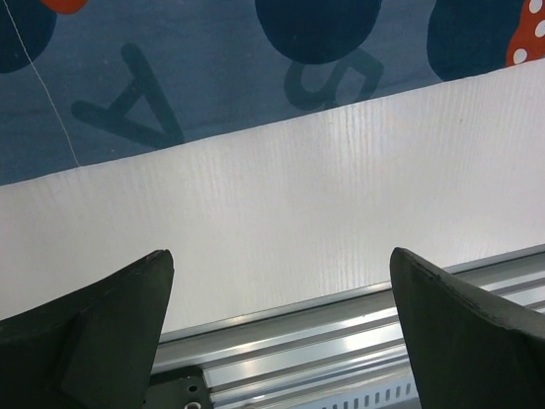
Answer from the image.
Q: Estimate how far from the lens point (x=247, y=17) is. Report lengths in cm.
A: 21
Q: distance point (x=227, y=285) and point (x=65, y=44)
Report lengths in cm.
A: 18
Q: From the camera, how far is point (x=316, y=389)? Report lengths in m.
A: 0.35
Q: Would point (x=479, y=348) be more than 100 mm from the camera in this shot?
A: No
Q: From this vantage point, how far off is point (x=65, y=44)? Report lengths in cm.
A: 19
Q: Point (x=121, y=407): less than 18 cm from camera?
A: Yes
